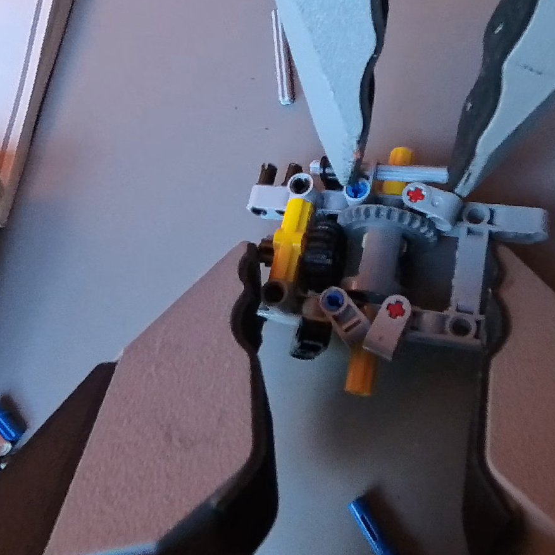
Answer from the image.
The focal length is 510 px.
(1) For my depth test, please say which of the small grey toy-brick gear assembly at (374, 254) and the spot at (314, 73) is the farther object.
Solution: The small grey toy-brick gear assembly at (374, 254).
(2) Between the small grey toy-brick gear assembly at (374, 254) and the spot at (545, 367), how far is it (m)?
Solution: 0.059 metres.
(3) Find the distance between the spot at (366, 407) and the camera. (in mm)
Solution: 144 millimetres.
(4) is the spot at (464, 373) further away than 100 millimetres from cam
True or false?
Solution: True.
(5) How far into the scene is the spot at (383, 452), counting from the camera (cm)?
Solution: 13.8 centimetres.
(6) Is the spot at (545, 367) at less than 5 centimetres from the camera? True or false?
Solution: False.
